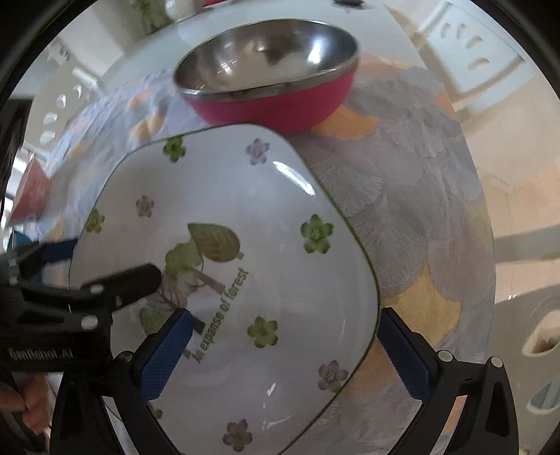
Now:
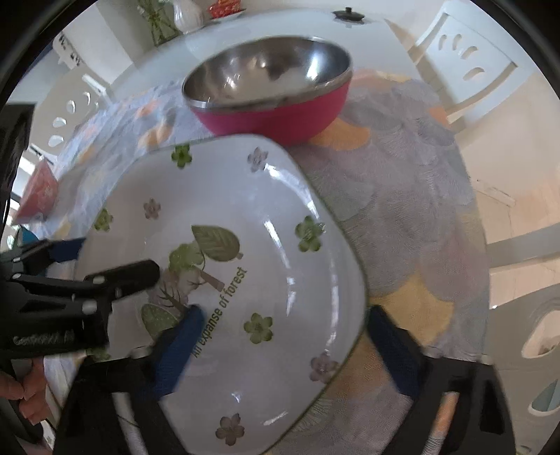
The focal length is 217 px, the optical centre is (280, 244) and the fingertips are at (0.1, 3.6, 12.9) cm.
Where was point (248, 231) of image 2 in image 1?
[248, 228]
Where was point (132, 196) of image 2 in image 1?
[124, 193]
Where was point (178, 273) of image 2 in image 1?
[175, 275]
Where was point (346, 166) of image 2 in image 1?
[352, 157]
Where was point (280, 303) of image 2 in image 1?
[286, 307]
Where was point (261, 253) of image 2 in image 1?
[264, 252]
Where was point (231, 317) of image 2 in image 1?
[233, 321]
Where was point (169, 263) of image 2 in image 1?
[165, 265]
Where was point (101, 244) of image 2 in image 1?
[94, 247]
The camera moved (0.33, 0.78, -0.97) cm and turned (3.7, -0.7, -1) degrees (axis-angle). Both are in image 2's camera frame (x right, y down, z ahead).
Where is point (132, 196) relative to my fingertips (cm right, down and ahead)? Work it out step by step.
Match in image 1: (124, 193)
Lens distortion: too large to triangulate
Depth by eye ≈ 12.8 cm
Right of the camera ≈ -10.8 cm
Down from the camera ≈ -3.5 cm
Offset = (right, down, depth) - fingertips = (-10.8, -3.5, 12.8) - (0.1, 3.6, 12.9) = (-10.9, -7.1, -0.1) cm
Between the fingers? no
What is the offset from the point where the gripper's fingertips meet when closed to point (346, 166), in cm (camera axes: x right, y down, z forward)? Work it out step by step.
Match in image 1: (352, 157)
Lens distortion: too large to triangulate
Depth by eye ≈ 15.2 cm
Right of the camera ≈ 5.0 cm
Down from the camera ≈ -6.0 cm
Offset = (right, down, depth) - fingertips = (5.0, -6.0, 15.2) - (0.1, 3.6, 12.9) = (4.9, -9.6, 2.3) cm
Between the fingers? no
